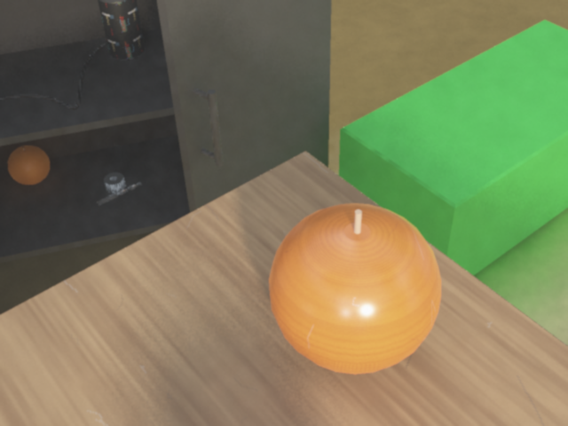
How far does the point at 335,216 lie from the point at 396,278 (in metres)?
0.035

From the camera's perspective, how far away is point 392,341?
0.908ft

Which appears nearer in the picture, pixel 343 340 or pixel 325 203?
pixel 343 340

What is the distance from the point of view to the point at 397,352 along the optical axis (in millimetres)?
282

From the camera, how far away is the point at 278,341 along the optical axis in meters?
0.324

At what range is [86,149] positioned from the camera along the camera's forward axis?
1.598 metres

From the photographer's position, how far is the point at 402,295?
27.3 cm

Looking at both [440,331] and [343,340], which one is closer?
[343,340]

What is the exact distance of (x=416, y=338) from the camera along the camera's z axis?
284 millimetres

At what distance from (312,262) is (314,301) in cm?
1.4

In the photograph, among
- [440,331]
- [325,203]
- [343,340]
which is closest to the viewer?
[343,340]

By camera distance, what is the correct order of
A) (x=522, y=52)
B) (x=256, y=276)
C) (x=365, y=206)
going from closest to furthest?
(x=365, y=206) → (x=256, y=276) → (x=522, y=52)

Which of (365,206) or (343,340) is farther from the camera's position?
(365,206)

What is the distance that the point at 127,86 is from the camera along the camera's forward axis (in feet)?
4.317

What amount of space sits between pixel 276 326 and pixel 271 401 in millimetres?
38

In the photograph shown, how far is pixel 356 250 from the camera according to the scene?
276mm

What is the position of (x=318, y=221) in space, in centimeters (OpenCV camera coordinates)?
(1.3, 0.3, 29.1)

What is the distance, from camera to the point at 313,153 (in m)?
1.359

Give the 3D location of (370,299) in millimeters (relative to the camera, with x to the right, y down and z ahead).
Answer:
(31, 31, 270)

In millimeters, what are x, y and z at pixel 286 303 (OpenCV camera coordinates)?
(1, 34, 284)

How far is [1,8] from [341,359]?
126.2cm

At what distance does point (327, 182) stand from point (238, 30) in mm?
671

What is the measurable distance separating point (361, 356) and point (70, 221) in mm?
1249
